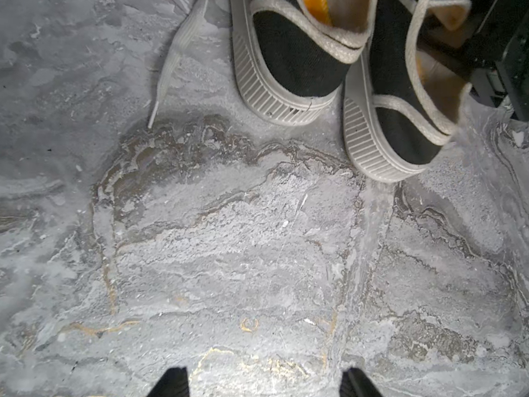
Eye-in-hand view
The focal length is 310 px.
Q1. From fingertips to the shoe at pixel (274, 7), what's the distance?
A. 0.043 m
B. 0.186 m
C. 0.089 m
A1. B. 0.186 m

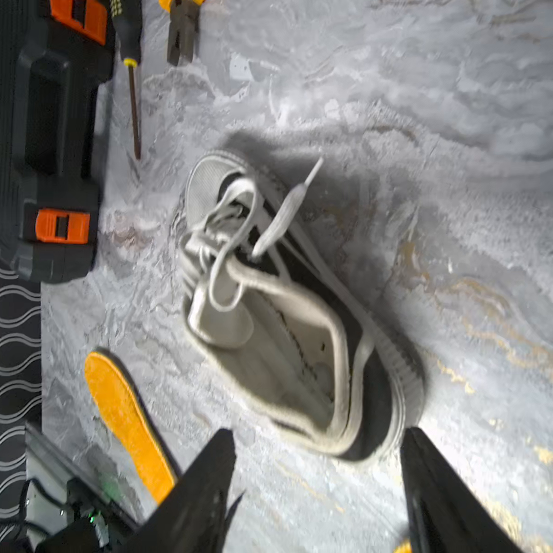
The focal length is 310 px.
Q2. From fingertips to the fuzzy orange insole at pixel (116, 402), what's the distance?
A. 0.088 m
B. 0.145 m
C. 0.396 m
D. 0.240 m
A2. C. 0.396 m

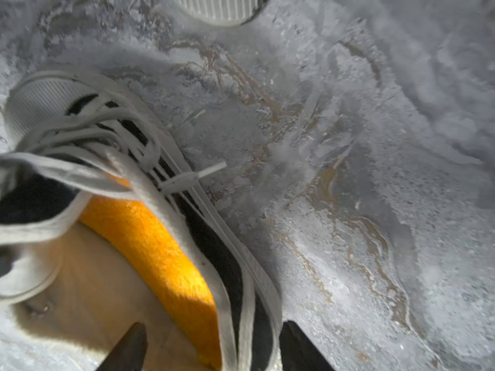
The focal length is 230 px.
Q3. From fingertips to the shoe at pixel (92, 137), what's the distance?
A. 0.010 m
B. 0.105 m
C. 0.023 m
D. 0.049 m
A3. B. 0.105 m

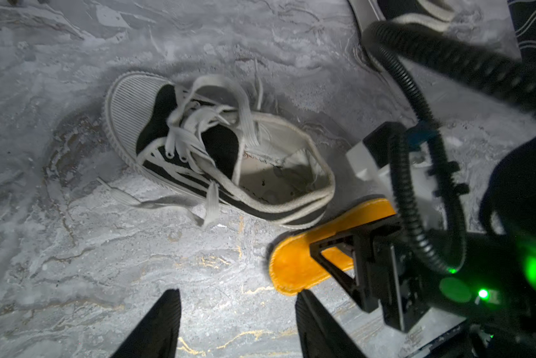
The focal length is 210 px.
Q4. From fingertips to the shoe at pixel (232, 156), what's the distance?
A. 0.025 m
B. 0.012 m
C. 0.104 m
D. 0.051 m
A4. C. 0.104 m

